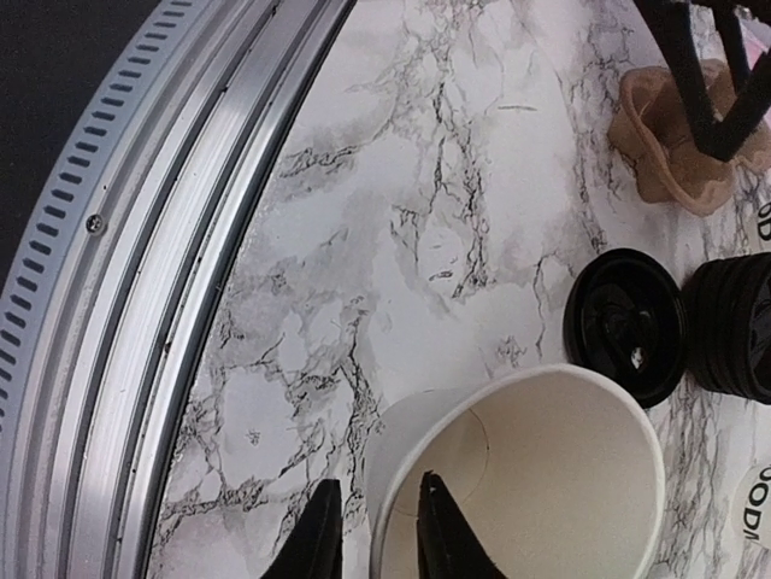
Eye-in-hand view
Q: Is it false that the black lid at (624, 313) is closer to the camera than the cup? Answer in JSON.
A: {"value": "yes"}
Q: Does the black lid miss out on being the more distant of it and the cup from the lens? Answer in JSON.
A: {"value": "no"}
Q: With y growing downward, would a filter keeping objects whose y is greater than the y of the cup keep the black lid? Answer in JSON.
A: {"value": "no"}
Q: If someone looks at a mirrored copy of this photo, which side, left or right, should they search for the black lid? Answer in JSON.
A: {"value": "left"}
Q: If this image were displayed mirrored, would the black lid show up on the left or right half? Answer in JSON.
A: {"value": "left"}
Q: When handing tools across in bottom-to-top image order, which of the black lid or the cup passes over first? Answer in JSON.
A: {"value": "the cup"}
